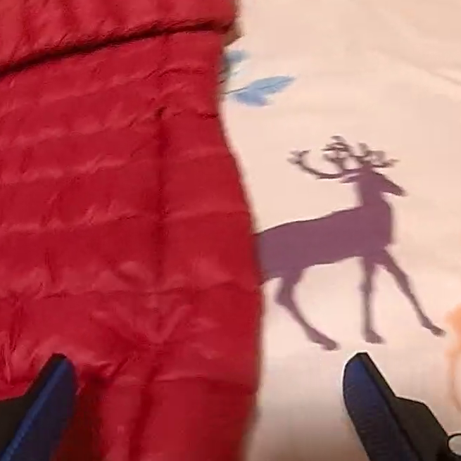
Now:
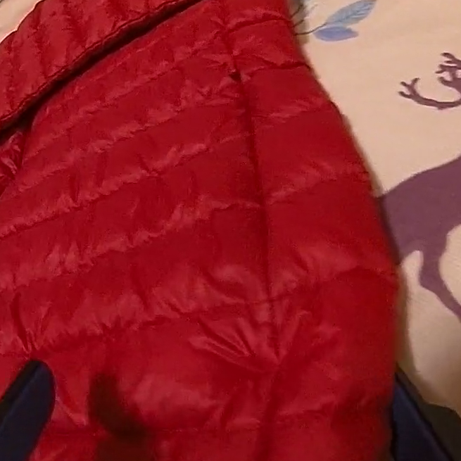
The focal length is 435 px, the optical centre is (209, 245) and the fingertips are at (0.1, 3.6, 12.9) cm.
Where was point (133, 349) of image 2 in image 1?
[36, 314]
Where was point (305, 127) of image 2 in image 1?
[208, 168]
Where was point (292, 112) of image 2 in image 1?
[200, 153]
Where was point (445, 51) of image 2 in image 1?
[336, 134]
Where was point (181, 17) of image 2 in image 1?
[125, 48]
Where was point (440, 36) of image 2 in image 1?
[338, 121]
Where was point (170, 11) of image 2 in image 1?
[115, 40]
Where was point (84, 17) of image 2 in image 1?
[38, 20]
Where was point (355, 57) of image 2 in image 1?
[262, 122]
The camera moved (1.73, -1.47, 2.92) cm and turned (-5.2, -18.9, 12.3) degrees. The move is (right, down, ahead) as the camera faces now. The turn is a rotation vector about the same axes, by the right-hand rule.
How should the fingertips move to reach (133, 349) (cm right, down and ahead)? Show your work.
In image 1: (36, 314)
Lens distortion: too large to triangulate
Depth ≈ 13.0 cm
Right of the camera = (x - centre x) × depth / focal length = (133 - 209) × 13.0 / 435 = -2.3 cm
Down from the camera = (y - centre y) × depth / focal length = (349 - 245) × 13.0 / 435 = 3.1 cm
Offset = (right, down, depth) - fingertips = (-2.3, 3.1, 13.0) - (0.1, 3.6, 12.9) = (-2.4, -0.5, 0.1) cm
Between the fingers? maybe
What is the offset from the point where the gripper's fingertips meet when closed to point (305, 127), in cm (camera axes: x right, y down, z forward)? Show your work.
In image 1: (208, 168)
Lens distortion: too large to triangulate
Depth ≈ 15.1 cm
Right of the camera ≈ 3.5 cm
Down from the camera ≈ -4.3 cm
Offset = (right, down, depth) - fingertips = (3.5, -4.3, 15.1) - (0.1, 3.6, 12.9) = (3.4, -7.9, 2.2) cm
Between the fingers? no
